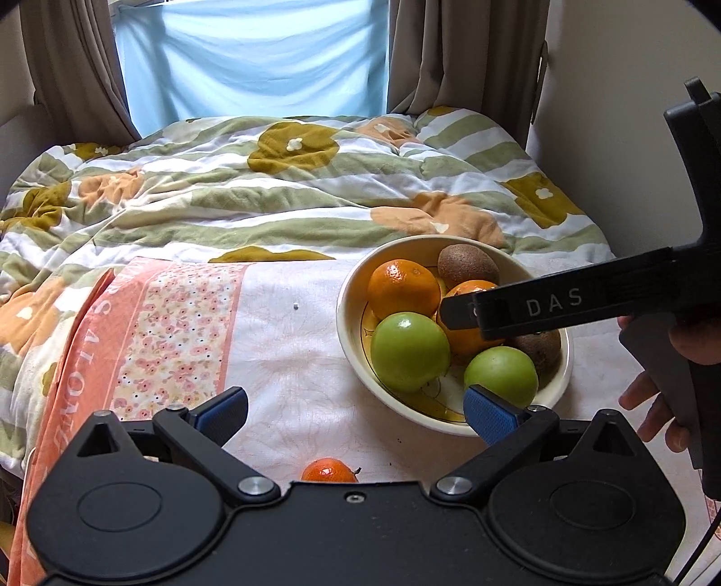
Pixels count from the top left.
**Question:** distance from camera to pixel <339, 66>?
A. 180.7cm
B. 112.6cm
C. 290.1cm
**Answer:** B. 112.6cm

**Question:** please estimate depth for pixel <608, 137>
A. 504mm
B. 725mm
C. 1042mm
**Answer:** B. 725mm

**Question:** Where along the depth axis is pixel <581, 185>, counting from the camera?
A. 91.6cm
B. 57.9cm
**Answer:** A. 91.6cm

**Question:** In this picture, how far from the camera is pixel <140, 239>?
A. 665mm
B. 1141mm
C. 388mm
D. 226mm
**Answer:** A. 665mm

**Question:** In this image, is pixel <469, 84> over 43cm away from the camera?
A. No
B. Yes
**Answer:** B. Yes

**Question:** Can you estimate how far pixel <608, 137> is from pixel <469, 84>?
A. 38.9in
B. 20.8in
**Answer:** B. 20.8in

